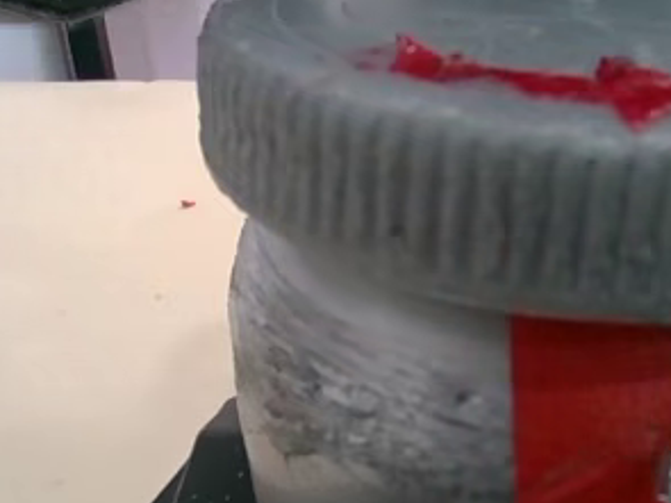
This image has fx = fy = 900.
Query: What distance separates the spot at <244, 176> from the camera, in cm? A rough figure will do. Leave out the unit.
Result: 6
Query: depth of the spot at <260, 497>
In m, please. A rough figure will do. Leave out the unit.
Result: 0.06
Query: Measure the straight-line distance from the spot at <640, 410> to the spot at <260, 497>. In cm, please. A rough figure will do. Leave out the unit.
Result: 3
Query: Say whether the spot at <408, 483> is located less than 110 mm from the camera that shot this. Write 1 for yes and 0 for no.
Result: 1
